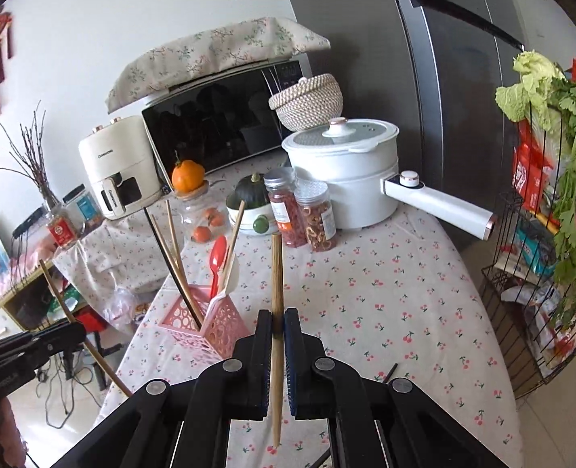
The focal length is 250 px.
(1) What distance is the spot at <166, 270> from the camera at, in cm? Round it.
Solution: Around 72cm.
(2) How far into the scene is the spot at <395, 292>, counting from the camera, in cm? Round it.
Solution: Maybe 34cm.
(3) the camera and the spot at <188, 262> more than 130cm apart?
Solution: no
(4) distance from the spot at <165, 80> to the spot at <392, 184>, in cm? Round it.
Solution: It comes to 55cm.
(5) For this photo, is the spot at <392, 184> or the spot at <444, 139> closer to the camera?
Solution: The spot at <392, 184> is nearer.
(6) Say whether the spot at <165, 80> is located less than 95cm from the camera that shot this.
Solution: yes
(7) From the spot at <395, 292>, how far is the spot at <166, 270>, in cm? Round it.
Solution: approx 67cm
